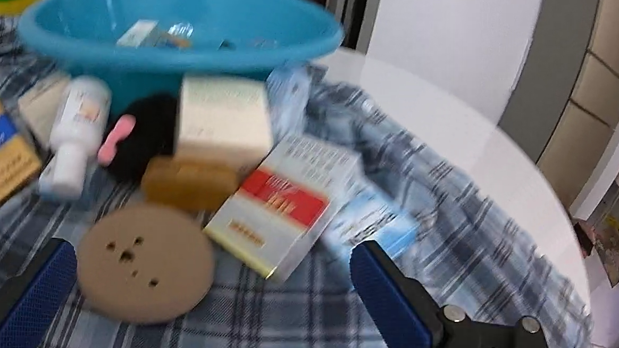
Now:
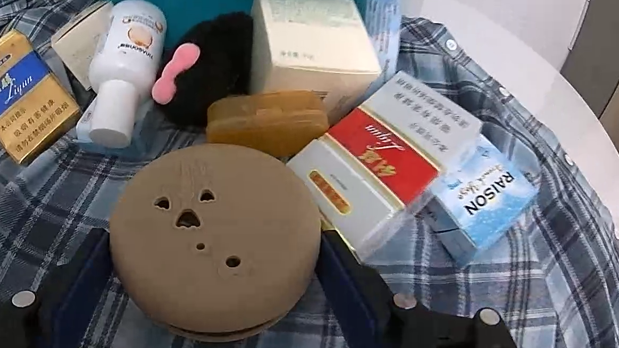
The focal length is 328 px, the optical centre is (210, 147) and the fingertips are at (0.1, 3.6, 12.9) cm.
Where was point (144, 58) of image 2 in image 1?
[93, 126]
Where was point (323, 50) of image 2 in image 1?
[228, 127]
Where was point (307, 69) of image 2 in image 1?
[215, 143]
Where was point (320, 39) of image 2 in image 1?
[227, 118]
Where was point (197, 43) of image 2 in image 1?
[135, 115]
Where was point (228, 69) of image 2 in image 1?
[160, 134]
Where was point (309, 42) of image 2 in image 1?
[219, 121]
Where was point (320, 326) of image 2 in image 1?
[228, 333]
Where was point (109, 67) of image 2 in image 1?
[66, 133]
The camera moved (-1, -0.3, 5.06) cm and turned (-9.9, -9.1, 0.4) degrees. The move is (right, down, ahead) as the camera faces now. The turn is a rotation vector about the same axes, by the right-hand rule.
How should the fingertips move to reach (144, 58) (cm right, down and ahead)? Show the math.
Match in image 1: (93, 126)
Lens distortion: too large to triangulate
Estimated depth ≈ 16.4 cm
Right of the camera ≈ -3.4 cm
Down from the camera ≈ -4.6 cm
Offset = (right, down, depth) - fingertips = (-3.4, -4.6, 16.4) - (0.1, 3.6, 12.9) = (-3.5, -8.2, 3.5) cm
Between the fingers? no
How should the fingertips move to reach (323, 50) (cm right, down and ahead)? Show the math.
Match in image 1: (228, 127)
Lens distortion: too large to triangulate
Estimated depth ≈ 14.2 cm
Right of the camera ≈ 5.3 cm
Down from the camera ≈ -4.5 cm
Offset = (right, down, depth) - fingertips = (5.3, -4.5, 14.2) - (0.1, 3.6, 12.9) = (5.2, -8.1, 1.3) cm
Between the fingers? no
